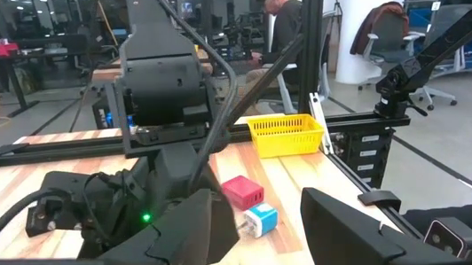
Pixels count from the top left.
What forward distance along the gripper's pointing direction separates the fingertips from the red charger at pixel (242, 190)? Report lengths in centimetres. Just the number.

31.7

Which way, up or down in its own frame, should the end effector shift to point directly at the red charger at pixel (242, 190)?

down

